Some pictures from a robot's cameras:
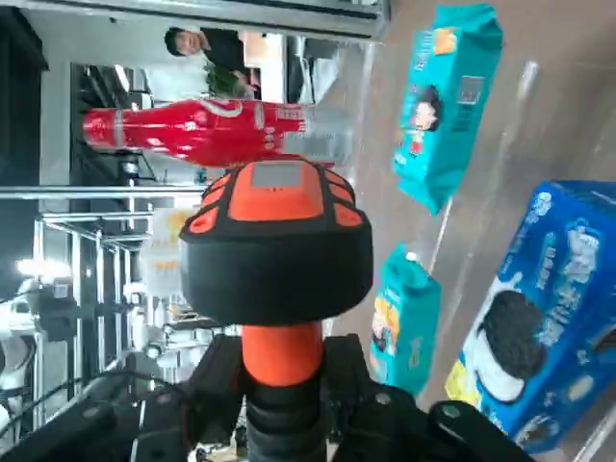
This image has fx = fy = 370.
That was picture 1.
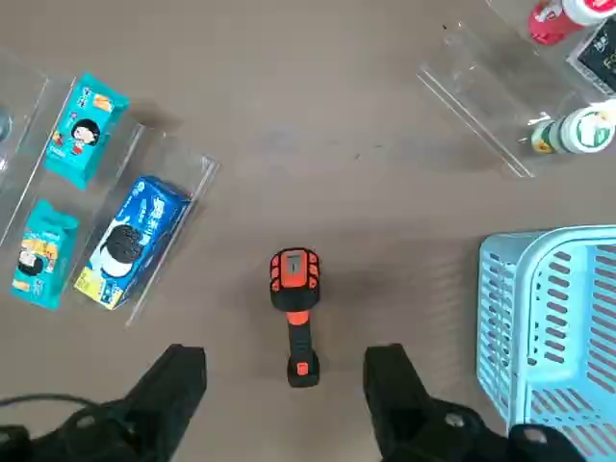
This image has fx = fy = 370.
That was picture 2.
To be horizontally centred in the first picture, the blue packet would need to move left.
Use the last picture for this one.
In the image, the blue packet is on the left.
